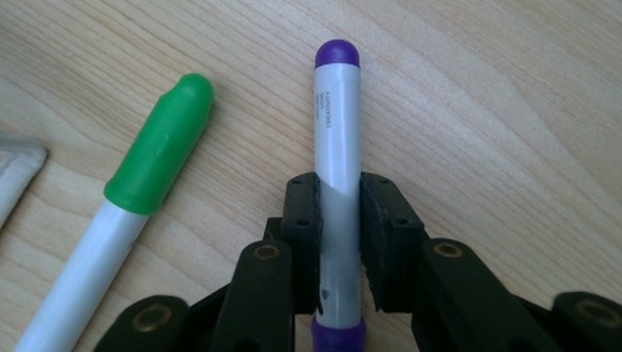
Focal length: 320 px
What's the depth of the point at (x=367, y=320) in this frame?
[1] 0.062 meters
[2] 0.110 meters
2
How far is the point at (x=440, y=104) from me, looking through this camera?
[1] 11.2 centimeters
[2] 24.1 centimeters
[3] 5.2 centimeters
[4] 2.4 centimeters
1
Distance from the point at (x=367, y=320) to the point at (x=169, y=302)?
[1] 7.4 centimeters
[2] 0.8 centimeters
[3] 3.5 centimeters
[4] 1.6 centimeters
1
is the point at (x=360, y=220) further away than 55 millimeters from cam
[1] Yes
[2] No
1
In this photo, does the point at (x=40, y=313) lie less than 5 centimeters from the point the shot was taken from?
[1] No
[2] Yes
1
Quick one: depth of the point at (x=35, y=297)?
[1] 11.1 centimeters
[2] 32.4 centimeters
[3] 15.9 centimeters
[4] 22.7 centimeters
1
